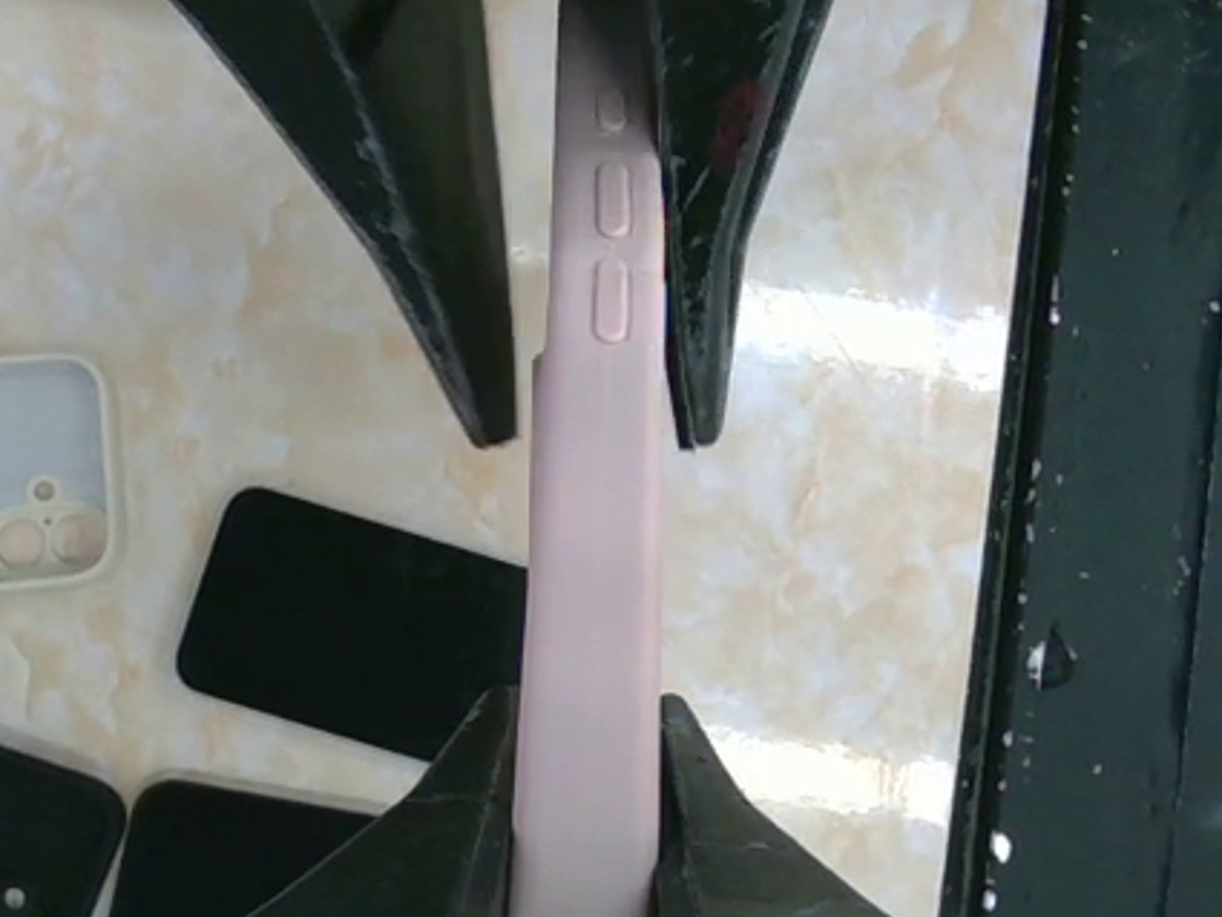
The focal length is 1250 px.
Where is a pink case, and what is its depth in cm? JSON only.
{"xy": [596, 541], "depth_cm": 11.3}
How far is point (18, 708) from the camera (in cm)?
39.7
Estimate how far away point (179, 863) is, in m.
0.390
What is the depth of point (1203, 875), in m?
0.418
